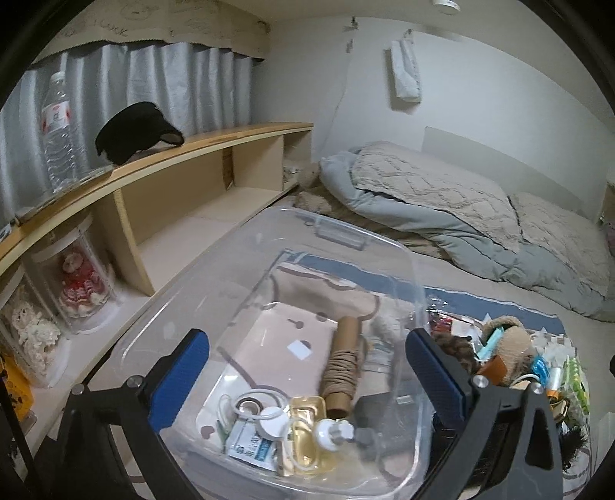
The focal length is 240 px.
I'd like the distance from the camera to the spot at pixel (226, 387).
1. 26.8 inches
2. 57.8 inches
3. 12.4 inches
Answer: 3
Verify: the spot at pixel (437, 341) has smaller depth from the camera than the spot at pixel (388, 149).
1. Yes
2. No
Answer: 1
Camera-wise, the spot at pixel (156, 101) or the spot at pixel (241, 115), which is closer?
1. the spot at pixel (156, 101)
2. the spot at pixel (241, 115)
Answer: 1
Tell me how far into the scene the spot at pixel (386, 242) sits, measured from the camera.
1. 7.1 inches
2. 14.6 inches
3. 3.5 inches
Answer: 2
The spot at pixel (388, 149) and the spot at pixel (386, 242): distance?
1. 24.1 inches
2. 14.0 inches
Answer: 1
What depth does the camera see the spot at pixel (123, 325) at?
1. 9.2 inches
2. 14.2 inches
Answer: 2
